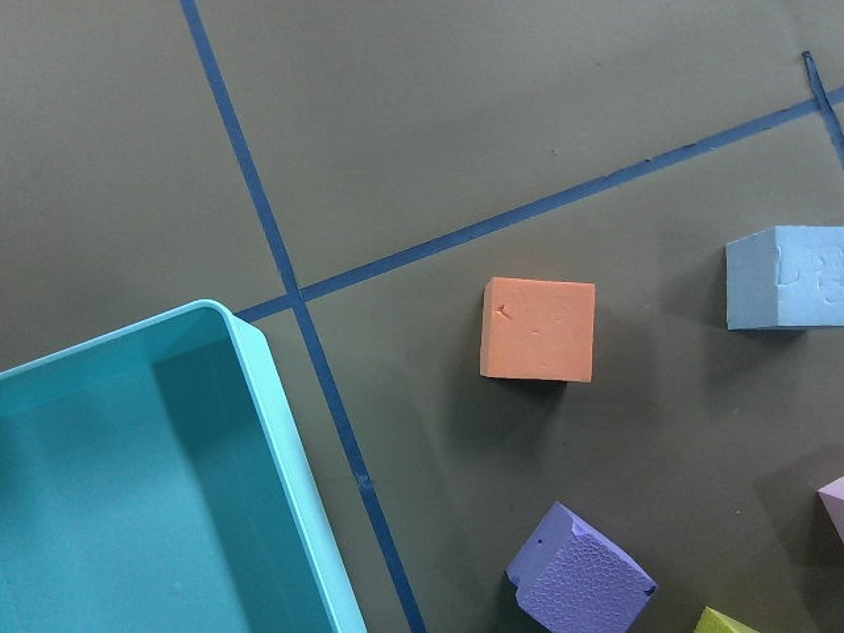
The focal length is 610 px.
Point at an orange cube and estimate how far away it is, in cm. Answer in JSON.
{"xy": [537, 335], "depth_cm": 36.7}
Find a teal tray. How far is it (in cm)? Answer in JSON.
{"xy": [162, 508], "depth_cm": 41.5}
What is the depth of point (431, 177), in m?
0.43
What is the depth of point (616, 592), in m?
0.36
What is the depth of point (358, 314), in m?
0.43
